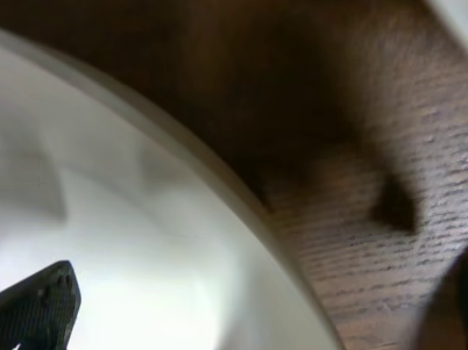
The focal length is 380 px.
Checking: how far is the white bowl at (48, 172) from my camera right now? A rough figure will do. About 11 centimetres.
Alignment to the white bowl at (48, 172), two components please: lateral and vertical. A rough figure will do. 6 centimetres left, then 2 centimetres up.
